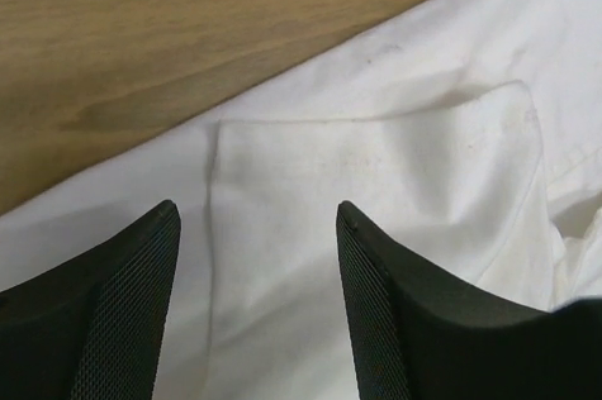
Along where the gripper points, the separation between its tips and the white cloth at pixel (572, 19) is 142 millimetres.
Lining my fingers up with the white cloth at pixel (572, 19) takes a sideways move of 166 millimetres to the right.
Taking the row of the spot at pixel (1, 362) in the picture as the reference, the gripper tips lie above it.
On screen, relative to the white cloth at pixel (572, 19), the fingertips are lower.
